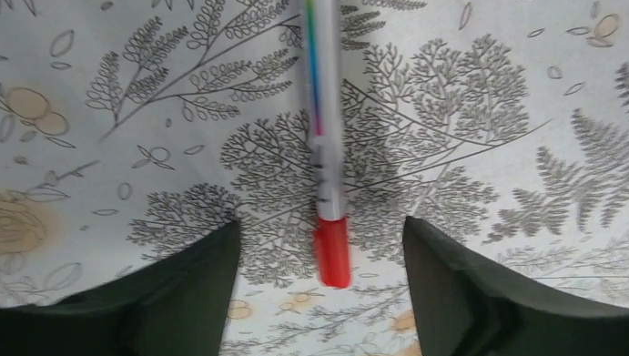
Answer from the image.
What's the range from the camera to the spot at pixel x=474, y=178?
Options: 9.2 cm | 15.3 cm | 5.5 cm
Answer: 15.3 cm
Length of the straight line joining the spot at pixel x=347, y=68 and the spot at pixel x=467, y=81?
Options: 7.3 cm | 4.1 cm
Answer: 4.1 cm
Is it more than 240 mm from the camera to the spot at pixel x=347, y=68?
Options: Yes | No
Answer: No
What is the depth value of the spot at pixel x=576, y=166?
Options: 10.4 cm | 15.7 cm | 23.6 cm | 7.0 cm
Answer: 15.7 cm
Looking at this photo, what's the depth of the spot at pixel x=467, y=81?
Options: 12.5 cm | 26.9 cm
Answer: 12.5 cm
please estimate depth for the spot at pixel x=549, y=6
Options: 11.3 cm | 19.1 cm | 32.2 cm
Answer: 11.3 cm
